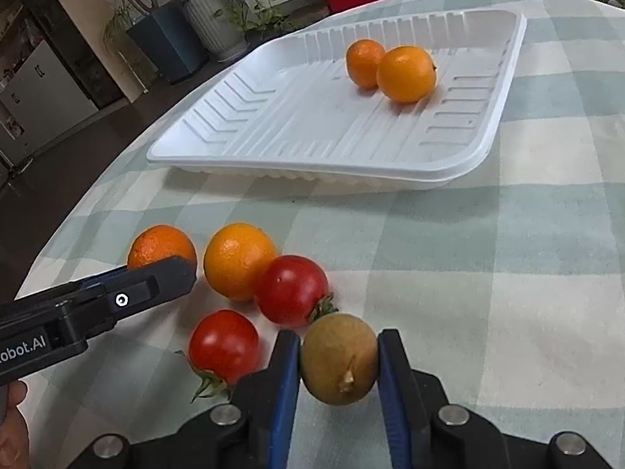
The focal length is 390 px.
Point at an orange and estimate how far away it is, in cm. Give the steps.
Position in the image: (239, 260)
Edges: (219, 294), (255, 226)
Apparent size = sqrt((255 - 219)**2 + (294 - 226)**2) = 77 px
Physical size ~ 3.7 cm
Depth = focal length * physical size / apparent size = 390 * 3.7 / 77 = 18.7 cm
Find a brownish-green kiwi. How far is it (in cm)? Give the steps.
Position in the image: (339, 358)
Edges: (339, 312), (339, 405)
Apparent size = 405 - 312 = 93 px
Physical size ~ 2.8 cm
Depth = focal length * physical size / apparent size = 390 * 2.8 / 93 = 11.7 cm
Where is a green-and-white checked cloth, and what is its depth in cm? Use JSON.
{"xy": [624, 278], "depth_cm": 12.2}
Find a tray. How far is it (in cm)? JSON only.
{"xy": [271, 118], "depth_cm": 31.8}
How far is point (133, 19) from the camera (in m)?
2.216
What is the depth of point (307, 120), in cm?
28.8
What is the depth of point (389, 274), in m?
0.170
